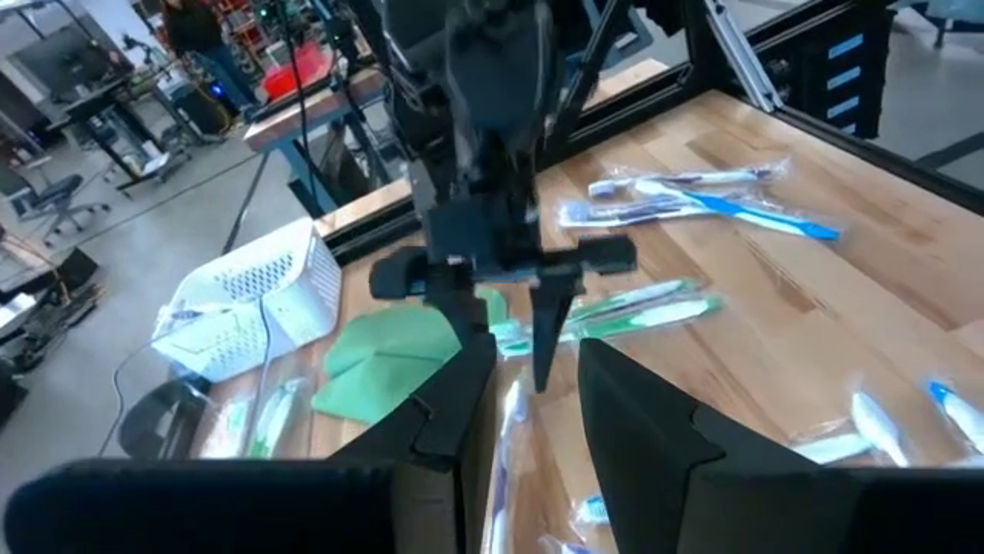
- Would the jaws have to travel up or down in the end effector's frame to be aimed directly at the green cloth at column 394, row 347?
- In the gripper's frame, pointing straight at the green cloth at column 394, row 347 requires the gripper to move down.
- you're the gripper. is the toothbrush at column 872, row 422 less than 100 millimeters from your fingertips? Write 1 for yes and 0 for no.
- 0
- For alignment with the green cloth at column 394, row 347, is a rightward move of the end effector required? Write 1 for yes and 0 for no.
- 0
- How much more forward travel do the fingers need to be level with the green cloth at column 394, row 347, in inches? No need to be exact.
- The along-axis distance from the fingertips to the green cloth at column 394, row 347 works out to 13 inches.
